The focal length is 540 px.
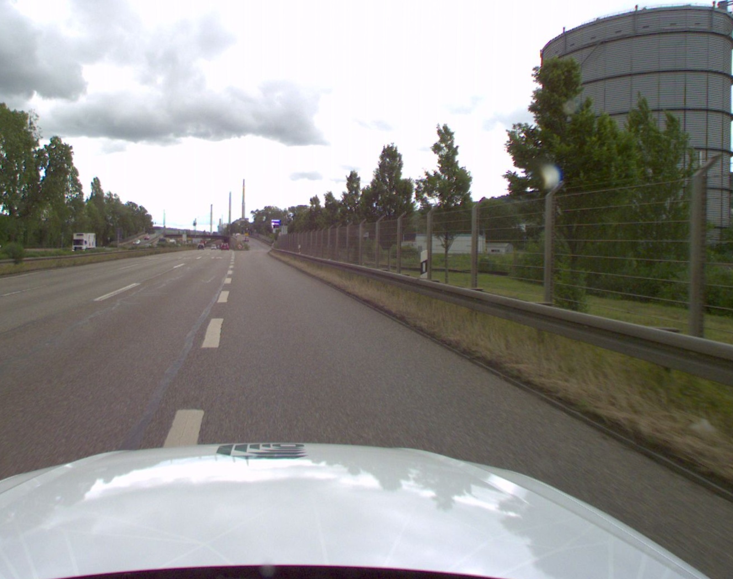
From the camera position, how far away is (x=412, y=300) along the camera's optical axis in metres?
12.0

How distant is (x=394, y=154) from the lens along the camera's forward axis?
92.7ft

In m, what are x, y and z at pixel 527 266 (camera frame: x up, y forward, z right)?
(0.38, 8.97, 2.38)

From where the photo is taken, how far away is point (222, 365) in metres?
6.57

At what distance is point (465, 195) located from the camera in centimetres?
2023

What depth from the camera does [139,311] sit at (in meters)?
11.4

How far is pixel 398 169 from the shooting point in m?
28.4

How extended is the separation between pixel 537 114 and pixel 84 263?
3114 centimetres

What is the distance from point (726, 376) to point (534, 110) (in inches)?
405

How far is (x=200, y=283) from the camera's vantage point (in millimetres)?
19302

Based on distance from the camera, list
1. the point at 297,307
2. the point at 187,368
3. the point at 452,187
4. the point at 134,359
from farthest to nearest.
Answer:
the point at 452,187 > the point at 297,307 > the point at 134,359 > the point at 187,368

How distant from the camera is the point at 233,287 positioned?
17.6 meters

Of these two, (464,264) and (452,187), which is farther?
(452,187)

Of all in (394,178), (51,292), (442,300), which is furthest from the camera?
(394,178)

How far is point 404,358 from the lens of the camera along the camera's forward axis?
724 cm

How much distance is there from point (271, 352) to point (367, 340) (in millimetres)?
1603

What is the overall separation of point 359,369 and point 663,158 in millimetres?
39290

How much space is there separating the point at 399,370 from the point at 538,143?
9.18m

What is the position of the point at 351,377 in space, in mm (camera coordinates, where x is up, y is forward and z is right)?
(-955, 6194, -214)

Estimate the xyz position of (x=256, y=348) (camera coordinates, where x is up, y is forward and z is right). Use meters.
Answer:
(-0.84, 7.70, -1.62)

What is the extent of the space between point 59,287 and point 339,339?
14.2 metres

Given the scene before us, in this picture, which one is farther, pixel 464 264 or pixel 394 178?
pixel 394 178
